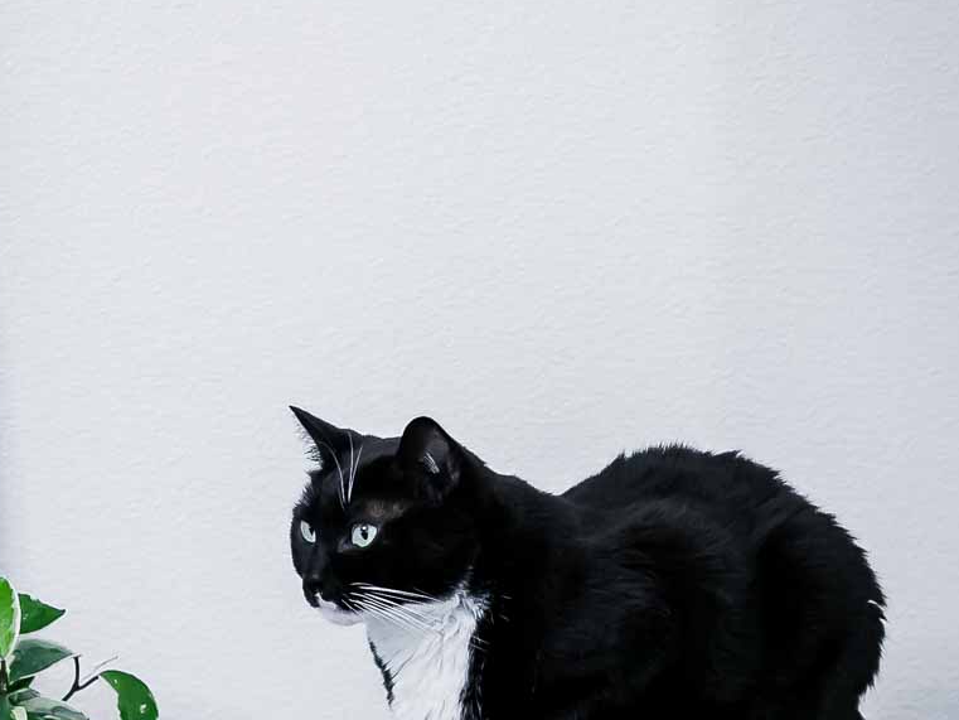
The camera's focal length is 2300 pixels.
Of the surface at <189, 319> and the tuxedo cat at <594, 619>, the more remote from the camera is the surface at <189, 319>.
The estimated depth of the surface at <575, 418> from the camera is 147 cm.
distance from the surface at <304, 709> to the tuxedo cat at <594, 619> is roughly 33 cm
Straight-line distance, the surface at <189, 319> to the surface at <925, 85>: 49 cm.
